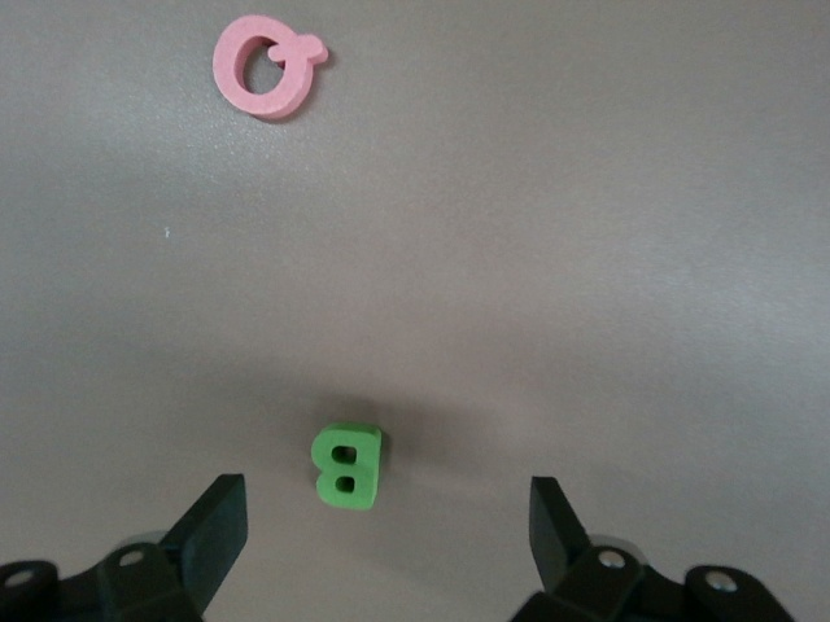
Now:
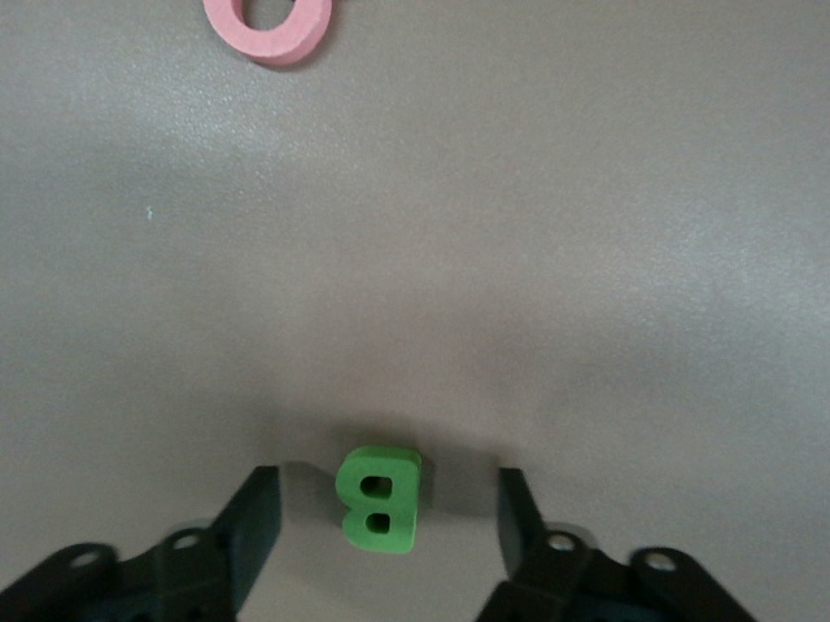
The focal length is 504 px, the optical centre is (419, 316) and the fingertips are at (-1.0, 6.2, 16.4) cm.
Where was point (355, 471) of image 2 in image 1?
[327, 441]
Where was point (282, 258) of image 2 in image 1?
[271, 270]
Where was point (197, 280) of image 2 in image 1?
[203, 286]
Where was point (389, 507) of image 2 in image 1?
[354, 471]
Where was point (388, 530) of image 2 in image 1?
[353, 490]
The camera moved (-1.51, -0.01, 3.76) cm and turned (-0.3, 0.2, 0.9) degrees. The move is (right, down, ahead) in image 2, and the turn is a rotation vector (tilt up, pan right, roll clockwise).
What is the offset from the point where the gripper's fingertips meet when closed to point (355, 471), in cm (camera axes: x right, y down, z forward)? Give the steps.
Match in image 1: (327, 441)
Lens distortion: small
With the camera's turn undone = (327, 441) rotated by (0.3, -0.2, -0.9) degrees = (327, 440)
Disparity in y = 440 - 471 = -31 px
Pixels from centre = 440 - 316 = 124 px
Depth = (focal length * move down - pixels from centre * move ahead) / disparity = (504 * (-0.01) - 124 * 3.76) / (-31) = (-5.04 - 466.24) / (-31) = -471.28 / (-31) = 15.2 cm
Right of the camera = (x - centre x) * depth / focal length = (355 - 419) * 15.2 / 504 = -1.9 cm
Down from the camera = (y - centre y) * depth / focal length = (471 - 316) * 15.2 / 504 = 4.7 cm
Offset = (right, down, depth) - fingertips = (-1.9, 4.7, 15.2) - (-1.0, 6.2, 16.4) = (-0.9, -1.5, -1.2) cm
If I closed now, would that point be between the fingertips? maybe
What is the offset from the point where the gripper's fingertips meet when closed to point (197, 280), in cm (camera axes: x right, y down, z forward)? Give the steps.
Match in image 1: (203, 286)
Lens distortion: small
With the camera's turn undone = (203, 286) rotated by (0.3, -0.2, -0.9) degrees = (200, 287)
Disparity in y = 287 - 280 = 7 px, too small to triangulate
Depth by eye ~ 15.2 cm
Right of the camera = (x - centre x) * depth / focal length = (197 - 419) * 15.2 / 504 = -6.7 cm
Down from the camera = (y - centre y) * depth / focal length = (280 - 316) * 15.2 / 504 = -1.1 cm
Offset = (right, down, depth) - fingertips = (-6.7, -1.1, 15.2) - (-1.0, 6.2, 16.4) = (-5.7, -7.3, -1.2) cm
If I closed now, would that point be between the fingertips? no
